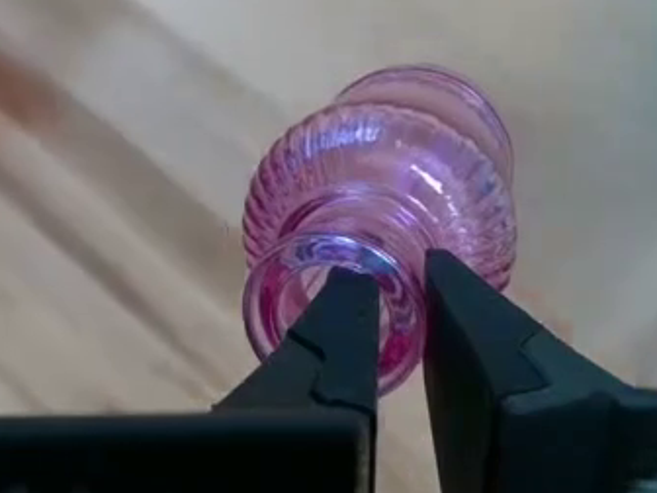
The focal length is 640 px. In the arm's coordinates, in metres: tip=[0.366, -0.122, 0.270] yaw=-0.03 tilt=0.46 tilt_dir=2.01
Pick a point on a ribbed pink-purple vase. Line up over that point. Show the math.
Ribbed pink-purple vase: pixel (382, 180)
Where the gripper would land: (439, 240)
Gap right in the image ≈ -0.004 m
Gap up in the image ≈ 0.017 m
Image right, in the arm's axes = (cos(yaw), sin(yaw)) = (cos(-0.03), sin(-0.03)) = (1.000, -0.030)
Image up, in the arm's axes = (-sin(yaw), cos(yaw)) = (0.030, 1.000)
Move = gap right * image right + gap up * image up = -0.004 * (1.000, -0.030) + 0.017 * (0.030, 1.000) = (-0.003, 0.017) m
New position = tip + move = (0.366, -0.122) + (-0.003, 0.017) = (0.363, -0.105) m
Length of the move = sqrt((-0.003)^2 + 0.017^2) = 0.017 m
Lined up before moving (within 0.02 m)? 0.017 < 0.02, so yes
